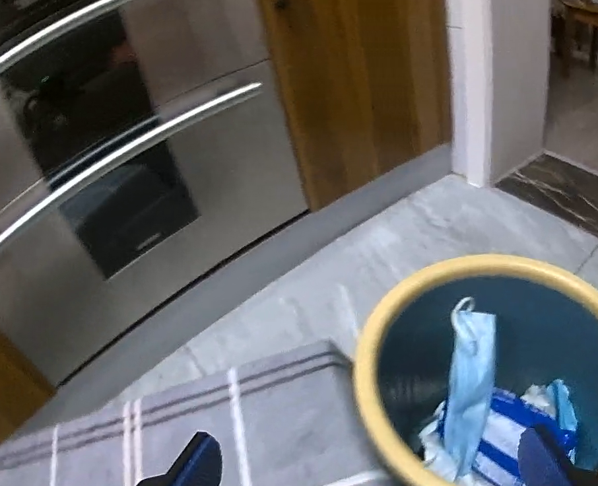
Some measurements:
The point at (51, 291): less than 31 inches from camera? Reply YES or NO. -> YES
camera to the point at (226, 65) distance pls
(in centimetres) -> 58.6
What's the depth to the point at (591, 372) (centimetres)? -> 31.2
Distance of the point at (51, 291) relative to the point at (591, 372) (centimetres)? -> 73.2
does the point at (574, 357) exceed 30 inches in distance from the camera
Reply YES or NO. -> NO
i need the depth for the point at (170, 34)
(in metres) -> 0.515
